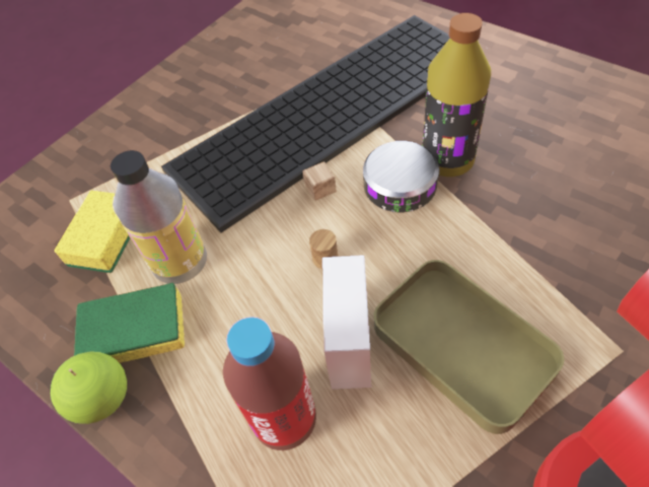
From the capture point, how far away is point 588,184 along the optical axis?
639 mm

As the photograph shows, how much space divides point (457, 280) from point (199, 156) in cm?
34.3

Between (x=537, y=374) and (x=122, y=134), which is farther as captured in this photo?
(x=122, y=134)

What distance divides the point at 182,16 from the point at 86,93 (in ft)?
1.66

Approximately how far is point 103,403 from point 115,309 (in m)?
0.10

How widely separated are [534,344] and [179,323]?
34.3 centimetres

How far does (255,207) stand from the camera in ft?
2.13

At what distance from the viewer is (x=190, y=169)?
680 millimetres

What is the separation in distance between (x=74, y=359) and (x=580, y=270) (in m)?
0.49

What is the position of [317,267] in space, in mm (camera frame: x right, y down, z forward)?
(-7, 25, 603)

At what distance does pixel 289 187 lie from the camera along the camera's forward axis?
669 millimetres

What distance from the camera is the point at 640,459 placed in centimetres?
29.0

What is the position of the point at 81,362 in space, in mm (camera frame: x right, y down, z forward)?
(-213, 105, 501)

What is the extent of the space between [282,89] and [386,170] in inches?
9.29

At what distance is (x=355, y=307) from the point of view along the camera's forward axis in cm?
47.7

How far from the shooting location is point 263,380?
39.3 centimetres

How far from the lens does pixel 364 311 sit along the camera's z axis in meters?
0.47

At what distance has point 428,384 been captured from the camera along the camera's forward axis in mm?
520

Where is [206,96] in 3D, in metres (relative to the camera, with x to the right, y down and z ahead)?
(-0.163, -0.202, 0.783)
